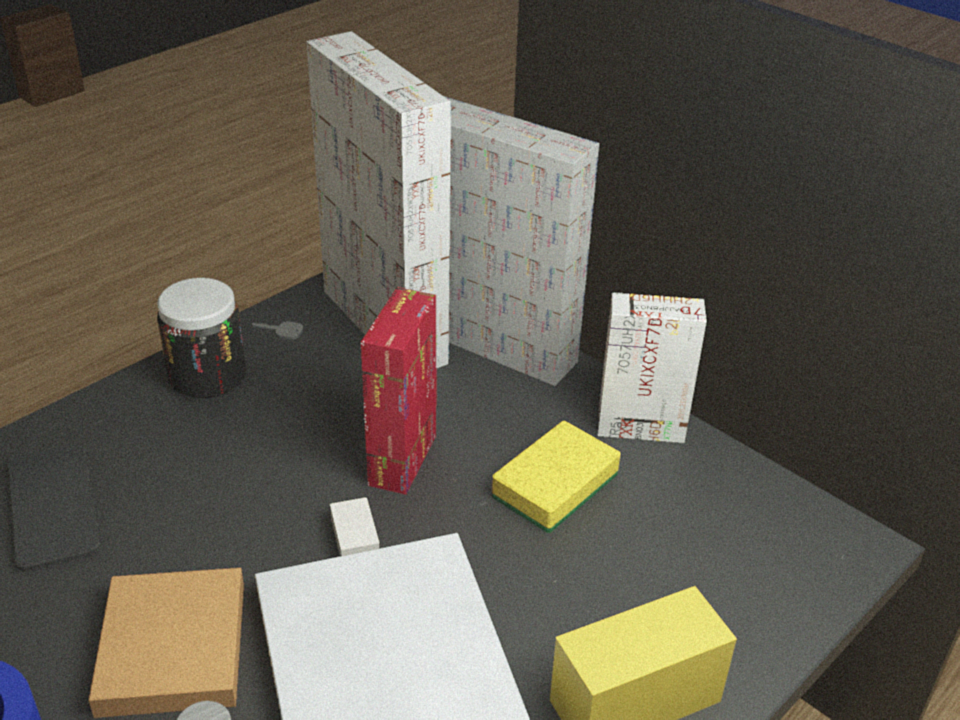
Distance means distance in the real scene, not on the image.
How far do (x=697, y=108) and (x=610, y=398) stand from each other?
0.40 meters

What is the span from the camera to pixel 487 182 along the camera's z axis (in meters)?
1.14

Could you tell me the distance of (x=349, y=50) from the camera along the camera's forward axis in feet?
3.79

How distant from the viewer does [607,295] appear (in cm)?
157.5

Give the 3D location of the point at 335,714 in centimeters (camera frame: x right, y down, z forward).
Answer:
(-11.1, 27.2, 87.1)

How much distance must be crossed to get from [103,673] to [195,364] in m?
0.36

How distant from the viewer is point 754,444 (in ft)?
4.91

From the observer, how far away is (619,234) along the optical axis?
1.51 meters

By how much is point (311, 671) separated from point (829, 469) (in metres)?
0.78

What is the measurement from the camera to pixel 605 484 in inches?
43.72

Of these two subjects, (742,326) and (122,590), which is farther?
(742,326)

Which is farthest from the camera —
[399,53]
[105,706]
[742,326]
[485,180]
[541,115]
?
[399,53]

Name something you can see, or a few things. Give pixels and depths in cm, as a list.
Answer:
- sponge (555, 476): 107.7 cm
- box (400, 389): 101.6 cm

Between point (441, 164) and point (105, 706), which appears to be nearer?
point (105, 706)

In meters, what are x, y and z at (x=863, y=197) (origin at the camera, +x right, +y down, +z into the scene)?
(0.413, -0.175, 1.224)

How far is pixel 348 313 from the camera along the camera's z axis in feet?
4.33

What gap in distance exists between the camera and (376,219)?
116.8cm

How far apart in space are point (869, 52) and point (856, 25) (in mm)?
2841
